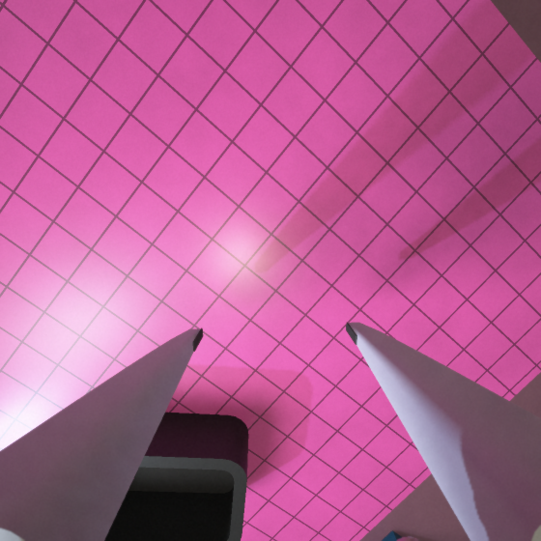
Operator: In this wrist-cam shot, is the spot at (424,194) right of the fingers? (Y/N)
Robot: Y
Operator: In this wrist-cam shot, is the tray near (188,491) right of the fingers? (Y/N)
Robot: N
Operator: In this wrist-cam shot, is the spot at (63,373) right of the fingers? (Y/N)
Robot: N
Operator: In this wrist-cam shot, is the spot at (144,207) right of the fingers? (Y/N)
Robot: N
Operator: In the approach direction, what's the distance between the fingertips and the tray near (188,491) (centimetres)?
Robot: Looks like 2.5 centimetres.
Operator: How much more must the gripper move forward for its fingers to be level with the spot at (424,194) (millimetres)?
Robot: Around 34 millimetres forward.
